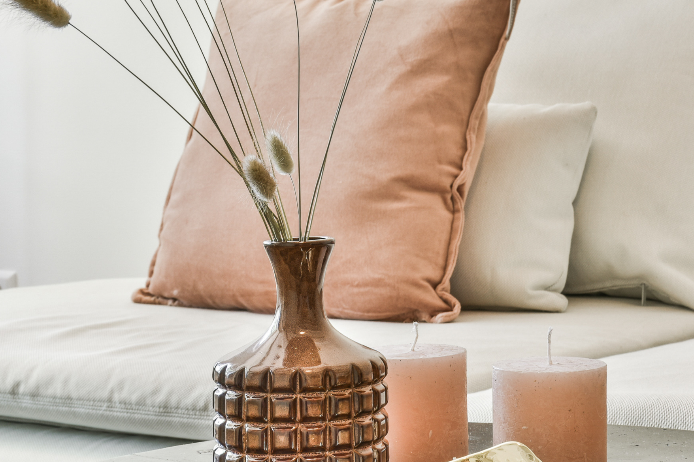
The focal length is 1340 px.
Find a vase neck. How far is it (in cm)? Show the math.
Position in the image: (300, 283)
Endpoints: (299, 329), (301, 242)
Size in the image = sqrt((301 - 299)**2 + (329 - 242)**2) = 87 px
Real size ~ 6.7 cm
Depth = focal length * real size / size in the image = 1340 * 6.7 / 87 = 103.2 cm
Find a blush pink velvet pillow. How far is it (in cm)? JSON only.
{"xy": [368, 152], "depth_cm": 193.4}
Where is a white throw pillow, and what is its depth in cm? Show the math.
Position in the image: (523, 208)
Endpoints: (498, 307), (549, 107)
Size in the image = sqrt((549 - 498)**2 + (307 - 107)**2) = 206 px
Real size ~ 31.3 cm
Depth = focal length * real size / size in the image = 1340 * 31.3 / 206 = 203.6 cm
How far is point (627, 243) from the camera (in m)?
2.030
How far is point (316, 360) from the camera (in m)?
1.017
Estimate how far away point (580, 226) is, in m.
2.094
